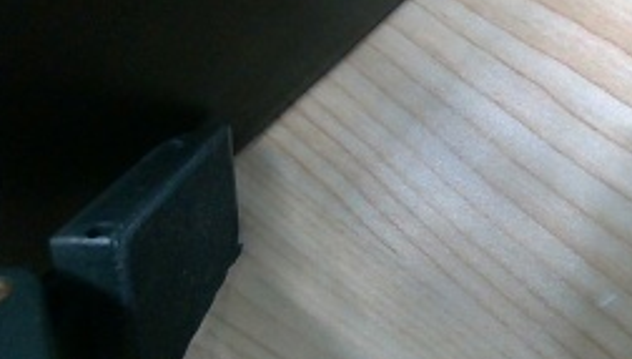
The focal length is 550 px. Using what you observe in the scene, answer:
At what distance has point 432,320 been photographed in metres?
0.10

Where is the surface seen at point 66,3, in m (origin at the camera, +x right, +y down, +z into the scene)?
(-0.027, -0.020, 0.063)

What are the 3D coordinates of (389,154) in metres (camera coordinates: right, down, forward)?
(0.015, -0.005, 0.109)

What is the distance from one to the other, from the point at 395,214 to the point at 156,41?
0.173 feet

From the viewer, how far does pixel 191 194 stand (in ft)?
0.24

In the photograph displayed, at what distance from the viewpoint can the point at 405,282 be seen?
0.324 feet

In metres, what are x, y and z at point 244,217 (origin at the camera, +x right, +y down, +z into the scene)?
(-0.013, 0.007, 0.108)

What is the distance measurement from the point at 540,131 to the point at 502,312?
0.04 m

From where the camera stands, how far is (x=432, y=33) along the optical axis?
12.0 centimetres

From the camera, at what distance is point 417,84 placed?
115mm

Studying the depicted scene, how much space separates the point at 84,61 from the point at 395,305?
62 millimetres

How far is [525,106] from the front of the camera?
0.11 m

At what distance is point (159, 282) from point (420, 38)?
0.262 feet

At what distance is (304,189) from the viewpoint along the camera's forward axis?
0.11 metres

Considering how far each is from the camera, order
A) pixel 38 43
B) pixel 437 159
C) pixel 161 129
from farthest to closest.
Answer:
pixel 437 159 → pixel 161 129 → pixel 38 43

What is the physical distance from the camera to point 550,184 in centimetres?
10.2

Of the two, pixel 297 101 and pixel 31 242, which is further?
pixel 297 101

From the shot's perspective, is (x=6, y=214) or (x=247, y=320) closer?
(x=6, y=214)

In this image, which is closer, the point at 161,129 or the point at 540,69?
the point at 161,129

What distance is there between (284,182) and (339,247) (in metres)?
0.02

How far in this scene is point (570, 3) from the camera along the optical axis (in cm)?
11.8

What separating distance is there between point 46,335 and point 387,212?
0.06 metres

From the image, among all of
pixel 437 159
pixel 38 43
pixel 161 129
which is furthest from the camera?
pixel 437 159
